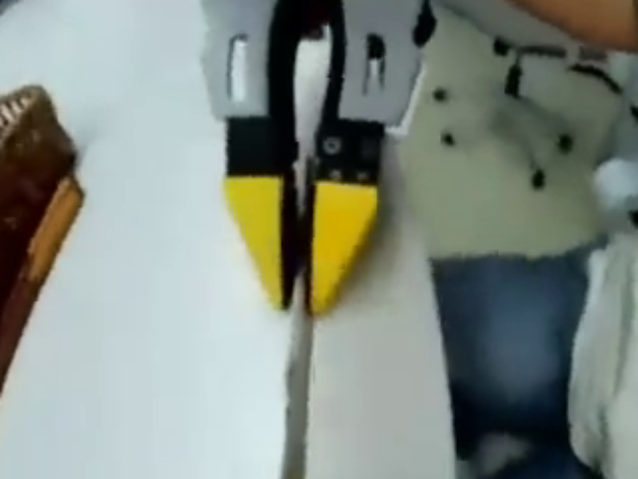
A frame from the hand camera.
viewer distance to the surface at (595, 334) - 12.2 inches
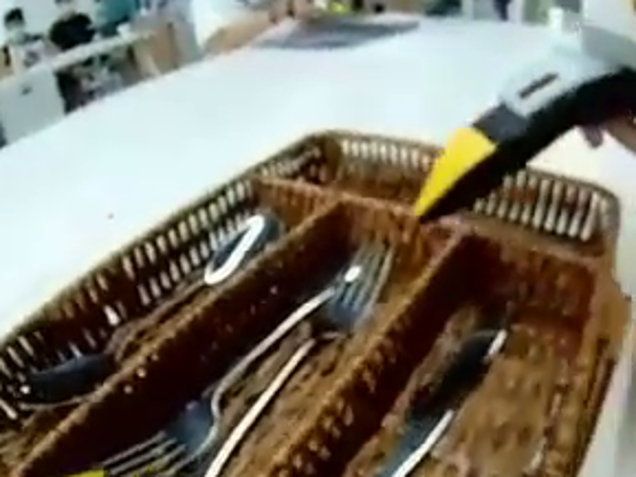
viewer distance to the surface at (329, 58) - 37.9 inches
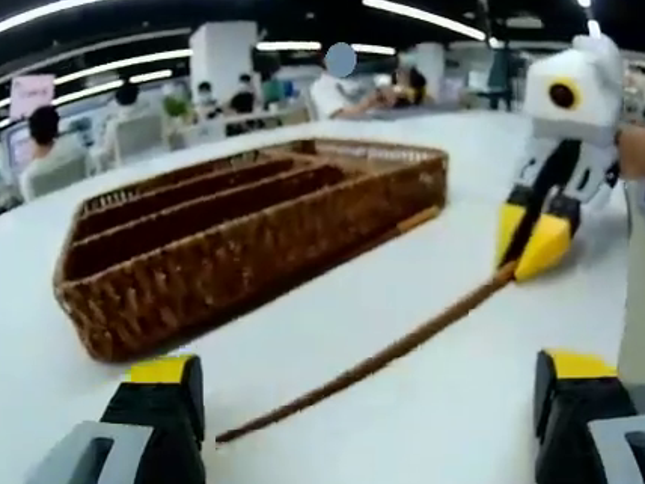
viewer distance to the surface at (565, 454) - 1.9 inches
